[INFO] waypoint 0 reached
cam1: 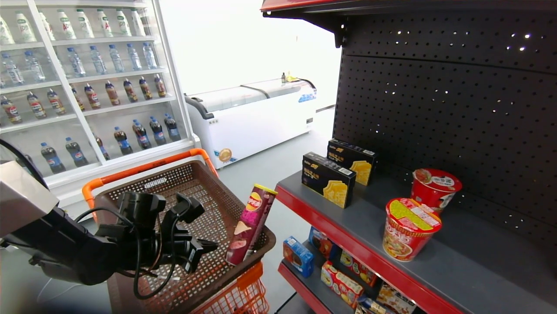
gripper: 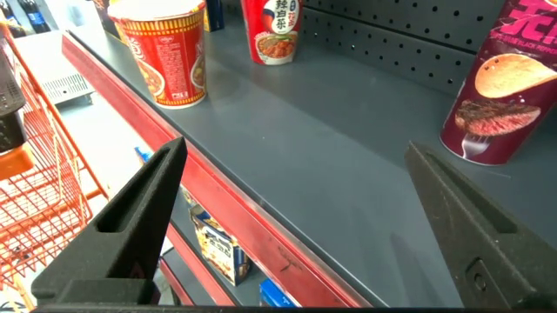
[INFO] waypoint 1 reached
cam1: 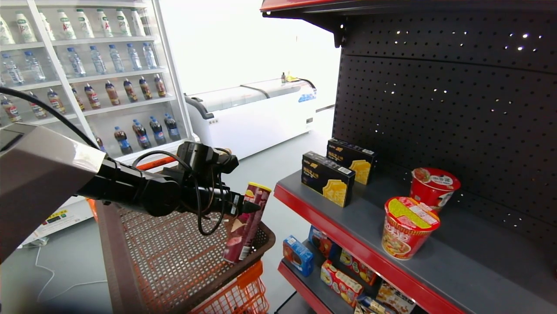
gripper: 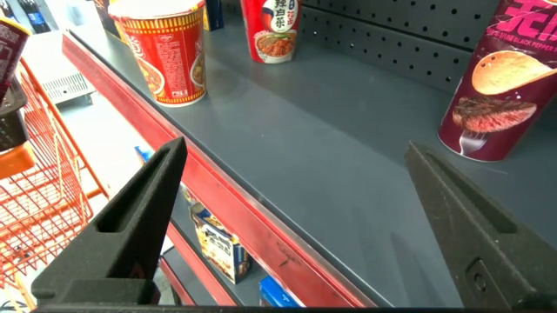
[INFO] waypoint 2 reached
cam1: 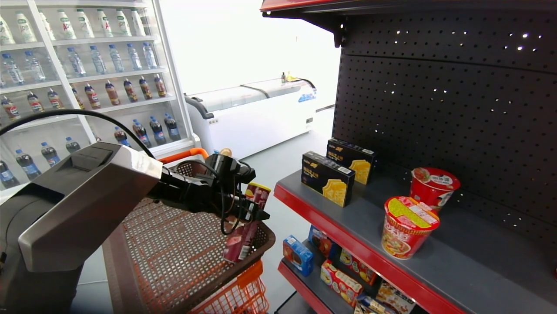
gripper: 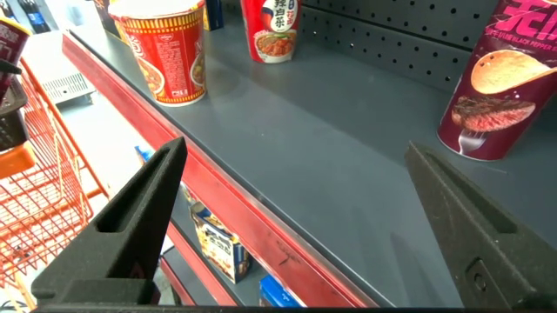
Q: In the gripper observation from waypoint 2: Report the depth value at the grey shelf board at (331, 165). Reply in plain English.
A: The picture puts the grey shelf board at (331, 165) at a depth of 29.7 centimetres.
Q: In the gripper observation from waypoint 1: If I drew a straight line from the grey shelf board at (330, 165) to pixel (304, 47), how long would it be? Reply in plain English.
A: The segment joining the grey shelf board at (330, 165) and pixel (304, 47) has a length of 28.9 centimetres.
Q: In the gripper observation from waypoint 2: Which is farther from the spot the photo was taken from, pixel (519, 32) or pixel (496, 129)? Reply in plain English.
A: Comparing pixel (519, 32) with pixel (496, 129), the object at greater depth is pixel (496, 129).
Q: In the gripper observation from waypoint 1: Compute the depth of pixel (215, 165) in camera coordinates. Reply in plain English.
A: The z-distance from the camera to pixel (215, 165) is 30.4 centimetres.
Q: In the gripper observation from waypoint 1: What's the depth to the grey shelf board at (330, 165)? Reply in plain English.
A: By my estimate, the grey shelf board at (330, 165) is 29.7 centimetres from the camera.
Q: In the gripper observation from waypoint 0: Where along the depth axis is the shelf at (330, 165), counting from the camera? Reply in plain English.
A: In camera coordinates, the shelf at (330, 165) has a depth of 29.7 centimetres.
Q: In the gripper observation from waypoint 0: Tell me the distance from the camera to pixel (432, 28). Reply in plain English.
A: Relative to the camera, pixel (432, 28) sits at a depth of 38.7 centimetres.
